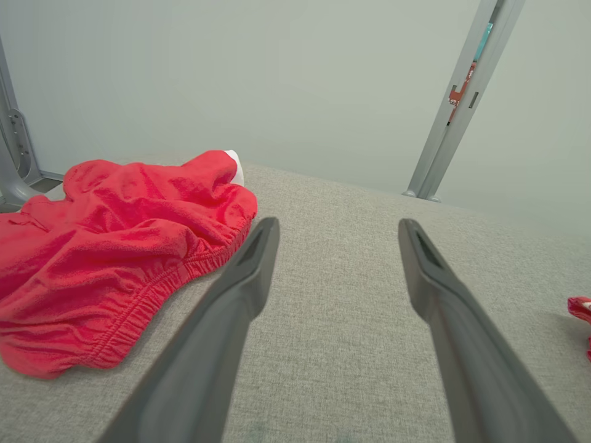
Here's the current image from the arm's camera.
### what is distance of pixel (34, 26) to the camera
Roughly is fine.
around 26in

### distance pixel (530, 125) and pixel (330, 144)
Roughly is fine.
around 18in

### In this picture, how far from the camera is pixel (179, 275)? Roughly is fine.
around 9in

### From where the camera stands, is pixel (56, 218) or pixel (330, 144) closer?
pixel (56, 218)

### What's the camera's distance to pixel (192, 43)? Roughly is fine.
around 25in

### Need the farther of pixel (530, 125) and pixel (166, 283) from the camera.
pixel (530, 125)

